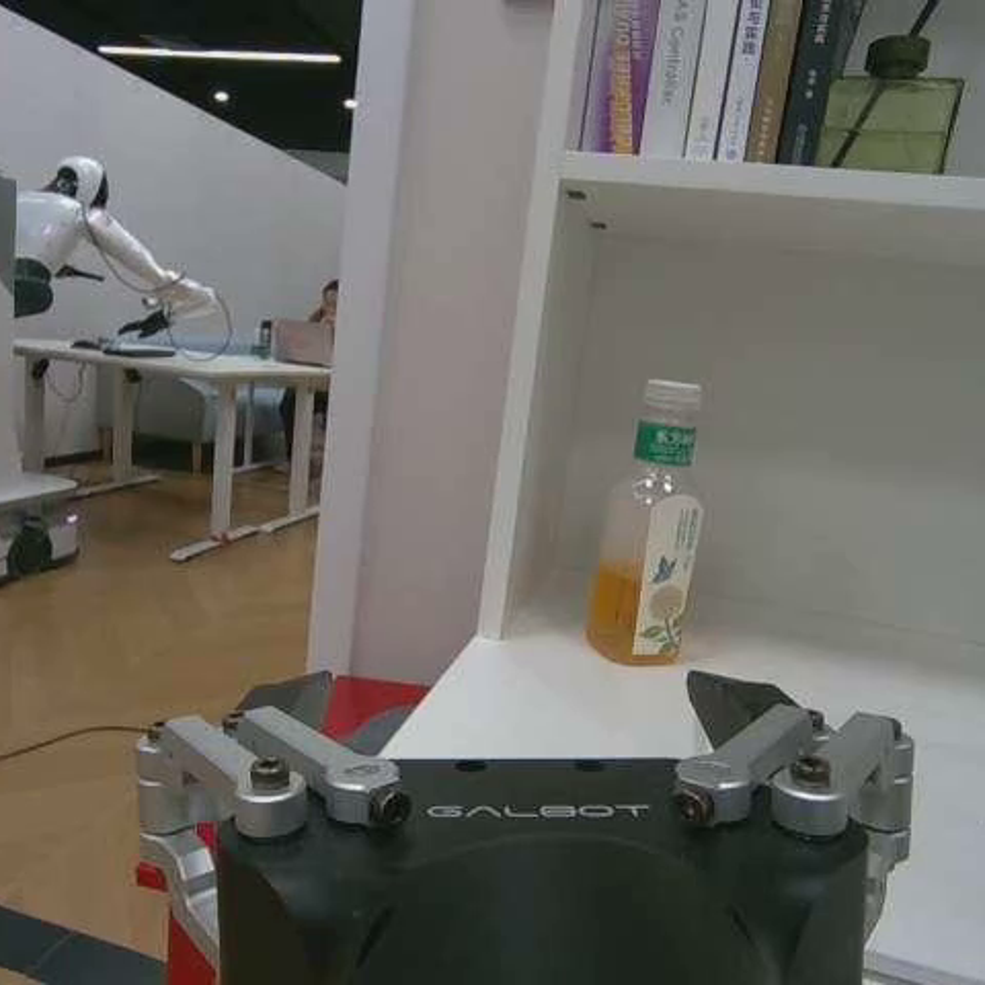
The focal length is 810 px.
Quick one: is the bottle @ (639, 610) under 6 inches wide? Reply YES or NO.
YES.
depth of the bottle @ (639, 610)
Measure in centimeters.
56.8
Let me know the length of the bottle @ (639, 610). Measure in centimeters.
20.1
